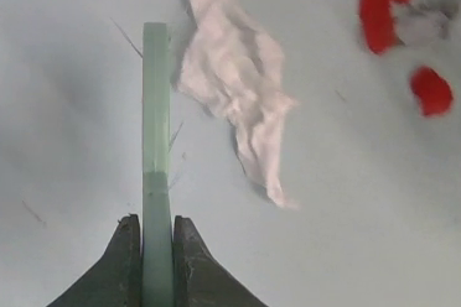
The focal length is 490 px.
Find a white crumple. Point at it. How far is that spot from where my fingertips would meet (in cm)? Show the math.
Where the fingertips would meet: at (159, 223), depth ≈ 14.9 cm
White crumple: at (231, 68), depth ≈ 33.6 cm
Forward = object depth − fingertip depth = 33.6 − 14.9 = 18.7 cm
Right of the fingertips ≈ 4.7 cm
Down from the fingertips ≈ -8.5 cm
Straight-line distance = √(forward² + right² + down²) = √(18.7² + 4.7² + (-8.5)²) = 21.1 cm
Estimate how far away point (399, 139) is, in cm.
33.9
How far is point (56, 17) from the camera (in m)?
0.335
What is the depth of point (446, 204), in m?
0.348
